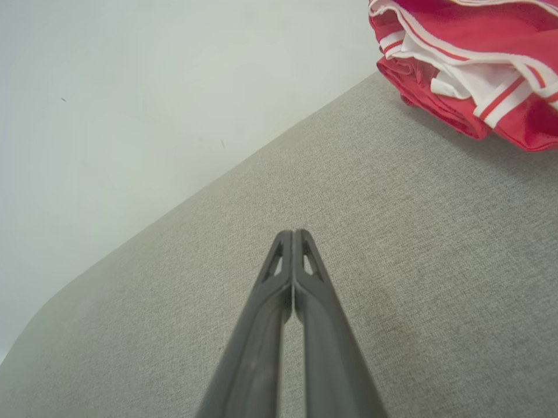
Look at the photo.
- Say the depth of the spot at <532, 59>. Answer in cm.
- About 13.9 cm from the camera.
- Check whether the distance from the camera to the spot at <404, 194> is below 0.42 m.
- yes
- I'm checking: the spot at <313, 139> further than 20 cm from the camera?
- yes
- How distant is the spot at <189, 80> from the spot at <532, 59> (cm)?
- Close to 56.4 cm.
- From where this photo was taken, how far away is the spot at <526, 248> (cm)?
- The camera is 13.7 cm from the spot at <526, 248>.
